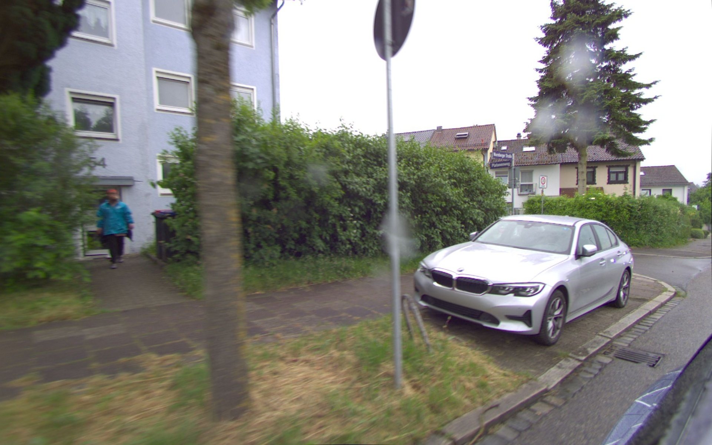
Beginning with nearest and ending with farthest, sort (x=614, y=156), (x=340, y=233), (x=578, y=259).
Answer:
(x=578, y=259)
(x=340, y=233)
(x=614, y=156)

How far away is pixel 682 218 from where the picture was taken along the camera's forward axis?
19.4 metres

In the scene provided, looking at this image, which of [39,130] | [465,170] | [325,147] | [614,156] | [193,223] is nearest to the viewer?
[39,130]

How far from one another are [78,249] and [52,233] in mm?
7979

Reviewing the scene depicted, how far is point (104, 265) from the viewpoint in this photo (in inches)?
307

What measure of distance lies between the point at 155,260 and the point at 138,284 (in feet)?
6.51

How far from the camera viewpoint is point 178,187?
284 inches

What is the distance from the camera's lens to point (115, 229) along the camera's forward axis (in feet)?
25.5

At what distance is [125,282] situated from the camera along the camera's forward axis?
255 inches

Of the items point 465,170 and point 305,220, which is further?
point 465,170

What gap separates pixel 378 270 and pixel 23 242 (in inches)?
228

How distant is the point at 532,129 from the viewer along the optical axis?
93.0 feet

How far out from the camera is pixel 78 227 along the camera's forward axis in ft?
33.6

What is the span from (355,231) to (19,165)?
5.85 metres

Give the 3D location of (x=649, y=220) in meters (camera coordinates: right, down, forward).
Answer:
(13.75, 0.09, 16.99)

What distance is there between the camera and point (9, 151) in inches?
199

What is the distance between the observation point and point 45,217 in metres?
4.77

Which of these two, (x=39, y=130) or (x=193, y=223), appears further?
(x=193, y=223)

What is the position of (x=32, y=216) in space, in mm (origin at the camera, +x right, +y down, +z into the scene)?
(-4073, -28, 4710)

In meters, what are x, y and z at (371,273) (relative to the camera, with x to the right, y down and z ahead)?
(0.42, 1.11, 7.68)

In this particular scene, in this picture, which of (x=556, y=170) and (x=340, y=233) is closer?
(x=340, y=233)

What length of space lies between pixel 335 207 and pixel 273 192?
1.30 meters

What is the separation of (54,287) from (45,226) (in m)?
0.86
